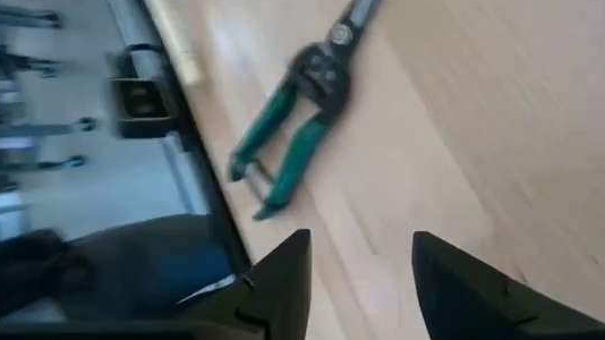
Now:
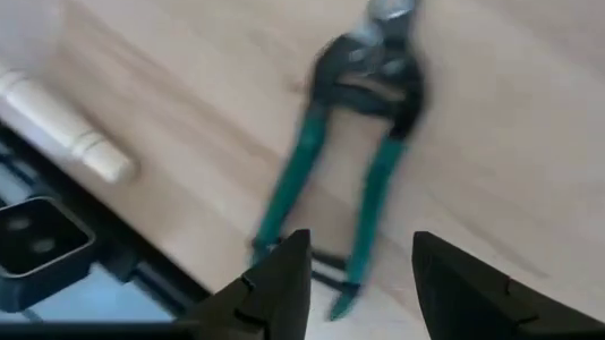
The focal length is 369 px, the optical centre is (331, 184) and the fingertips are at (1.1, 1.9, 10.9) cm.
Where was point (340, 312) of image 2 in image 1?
[265, 216]
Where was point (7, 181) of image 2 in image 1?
[151, 64]
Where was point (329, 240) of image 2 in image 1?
[271, 163]
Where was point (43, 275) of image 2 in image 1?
[137, 125]
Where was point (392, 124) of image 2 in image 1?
[321, 109]
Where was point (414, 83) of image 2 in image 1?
[337, 89]
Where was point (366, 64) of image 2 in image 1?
[320, 67]
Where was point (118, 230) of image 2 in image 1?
[187, 117]
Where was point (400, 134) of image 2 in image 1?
[325, 120]
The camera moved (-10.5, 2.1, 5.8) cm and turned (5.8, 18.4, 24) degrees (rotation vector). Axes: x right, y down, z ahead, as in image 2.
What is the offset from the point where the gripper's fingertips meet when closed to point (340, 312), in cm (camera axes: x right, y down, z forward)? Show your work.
Same point in image 1: (265, 216)
Lens distortion: small
Corrected for the turn = (265, 216) rotated by (-5.8, -18.4, -24) degrees = (162, 313)
Parallax in x = 162 − 340 = -178 px
Pixels from centre = 162 − 331 = -169 px
Depth = (focal length × move right − pixels from centre × move ahead) ÷ parallax = (369 × (-10.5) − (-169) × 5.8) ÷ (-178) = (-3874.5 − (-980.2)) ÷ (-178) = -2894.3 ÷ (-178) = 16.3 cm
Right of the camera = (x − centre x) × depth ÷ focal length = (340 − 331) × 16.3 ÷ 369 = 0.4 cm
Down from the camera = (y − centre y) × depth ÷ focal length = (312 − 184) × 16.3 ÷ 369 = 5.7 cm
Offset = (right, down, depth) − fingertips = (0.4, 5.7, 16.3) − (1.1, 1.9, 10.9) = (-0.7, 3.8, 5.4) cm
Between the fingers? no
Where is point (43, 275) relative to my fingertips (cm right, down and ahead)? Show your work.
Same point in image 1: (137, 125)
Lens distortion: small
Corrected for the turn = (137, 125) rotated by (-5.8, -18.4, -24) degrees = (-51, 287)
Parallax in x = -51 − 43 = -94 px
Pixels from centre = -51 − 331 = -382 px
Depth = (focal length × move right − pixels from centre × move ahead) ÷ parallax = (369 × (-10.5) − (-382) × 5.8) ÷ (-94) = (-3874.5 − (-2215.6)) ÷ (-94) = -1658.9 ÷ (-94) = 17.6 cm
Right of the camera ≈ -13.9 cm
Down from the camera ≈ 4.4 cm
Offset = (right, down, depth) − fingertips = (-13.9, 4.4, 17.6) − (1.1, 1.9, 10.9) = (-15.0, 2.5, 6.7) cm
Between the fingers? no
